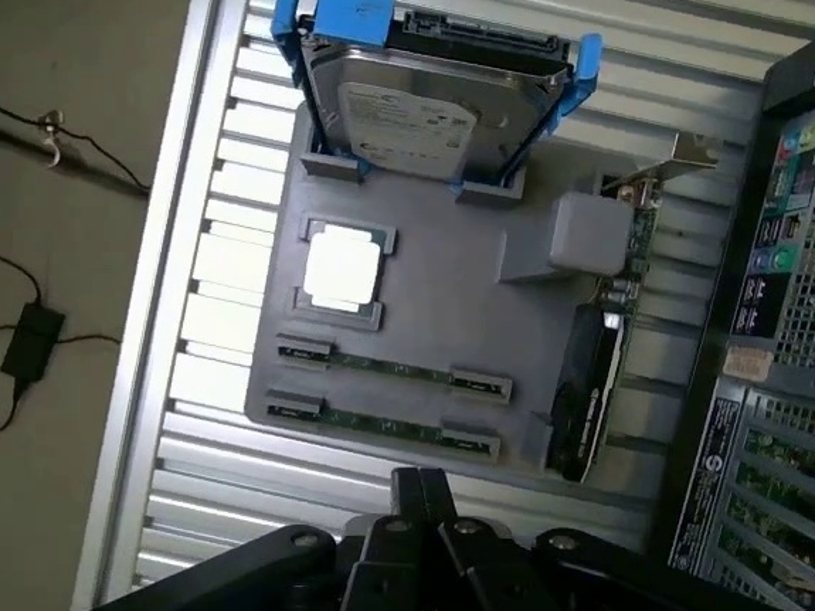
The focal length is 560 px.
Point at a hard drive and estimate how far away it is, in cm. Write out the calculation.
Pixel: (414, 92)
Edge pixels: (286, 56), (555, 123)
Span in pixels = √((555 − 286)² + (123 − 56)²) = 277 px
Real span ≈ 11.2 cm
Depth = focal length × real span ÷ span in pixels = 560 × 11.2 ÷ 277 = 22.6 cm
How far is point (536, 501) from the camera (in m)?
0.36
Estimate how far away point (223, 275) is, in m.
0.36
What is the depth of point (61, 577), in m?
1.24
